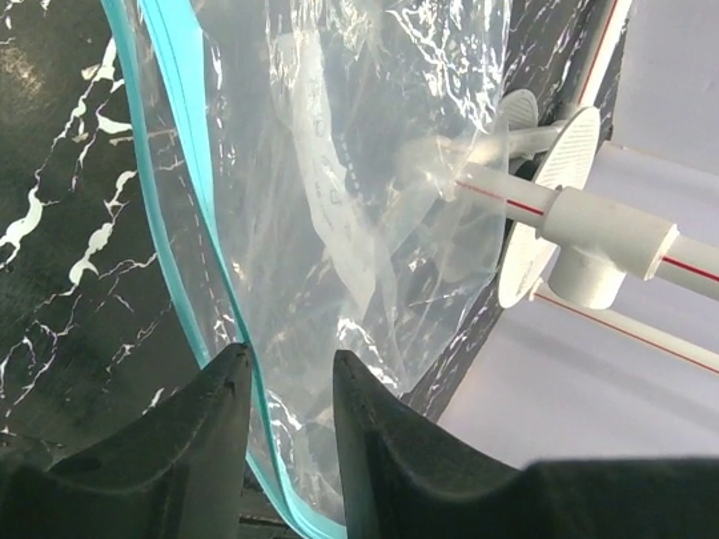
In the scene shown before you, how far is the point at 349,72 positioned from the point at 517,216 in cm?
13.3

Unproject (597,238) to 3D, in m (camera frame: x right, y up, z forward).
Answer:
(0.130, 0.016, 0.333)

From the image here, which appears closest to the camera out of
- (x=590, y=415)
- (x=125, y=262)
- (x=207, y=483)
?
(x=207, y=483)

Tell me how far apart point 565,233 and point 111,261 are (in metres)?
0.246

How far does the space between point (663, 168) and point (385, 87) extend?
2.650ft

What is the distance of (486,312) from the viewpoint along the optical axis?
2.667ft

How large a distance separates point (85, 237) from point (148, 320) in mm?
62

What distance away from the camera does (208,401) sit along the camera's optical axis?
0.329 feet

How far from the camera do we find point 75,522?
4.0 centimetres

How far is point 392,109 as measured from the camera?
0.354 meters

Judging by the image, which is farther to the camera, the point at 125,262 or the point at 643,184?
the point at 643,184

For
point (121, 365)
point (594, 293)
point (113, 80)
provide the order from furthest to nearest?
1. point (594, 293)
2. point (121, 365)
3. point (113, 80)

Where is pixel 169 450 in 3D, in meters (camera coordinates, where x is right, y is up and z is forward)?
(-0.027, -0.026, 0.078)

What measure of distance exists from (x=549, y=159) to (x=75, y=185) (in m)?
0.381

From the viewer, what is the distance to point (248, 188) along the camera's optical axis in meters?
0.274

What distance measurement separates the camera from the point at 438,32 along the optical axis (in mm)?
372

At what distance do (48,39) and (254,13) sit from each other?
94 millimetres

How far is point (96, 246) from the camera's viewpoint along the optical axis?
9.02 inches

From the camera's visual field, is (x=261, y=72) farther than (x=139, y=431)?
Yes

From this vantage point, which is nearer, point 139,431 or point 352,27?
point 139,431

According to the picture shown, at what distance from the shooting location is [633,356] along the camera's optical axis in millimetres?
862

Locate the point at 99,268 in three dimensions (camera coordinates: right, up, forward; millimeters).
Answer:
(-111, 1, 234)

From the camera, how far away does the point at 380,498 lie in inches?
2.50
